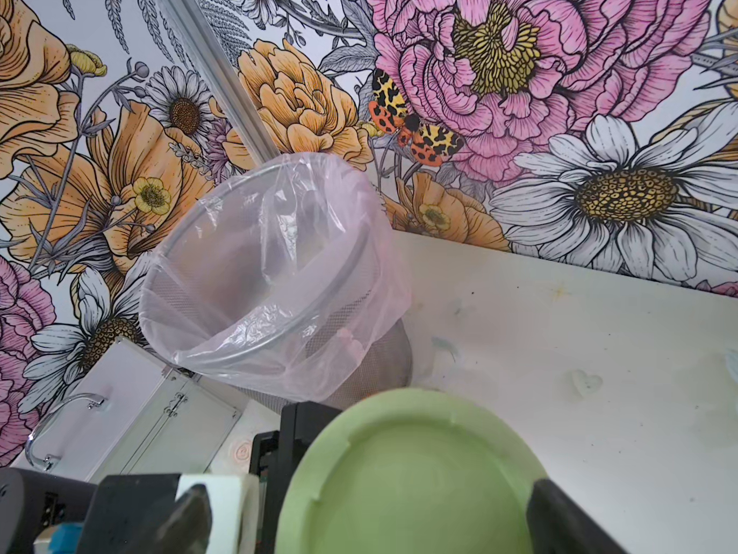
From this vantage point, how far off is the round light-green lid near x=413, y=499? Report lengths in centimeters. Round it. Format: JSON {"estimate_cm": 10}
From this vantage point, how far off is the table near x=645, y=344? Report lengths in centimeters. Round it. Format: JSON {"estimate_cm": 46}
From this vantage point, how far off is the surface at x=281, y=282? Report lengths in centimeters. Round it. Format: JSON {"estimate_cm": 49}
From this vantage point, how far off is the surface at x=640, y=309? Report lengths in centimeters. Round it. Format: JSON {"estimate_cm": 49}
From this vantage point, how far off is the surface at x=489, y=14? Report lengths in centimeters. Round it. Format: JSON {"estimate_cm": 39}
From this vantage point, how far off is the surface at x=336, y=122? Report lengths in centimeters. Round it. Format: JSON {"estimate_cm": 61}
